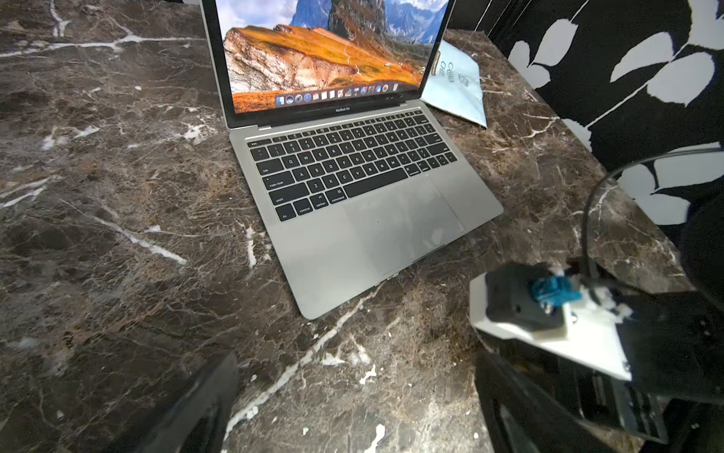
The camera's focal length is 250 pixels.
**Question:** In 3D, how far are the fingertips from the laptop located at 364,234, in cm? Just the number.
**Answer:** 18.8

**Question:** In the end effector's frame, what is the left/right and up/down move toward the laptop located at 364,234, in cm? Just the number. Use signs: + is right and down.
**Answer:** (1.0, 5.2)

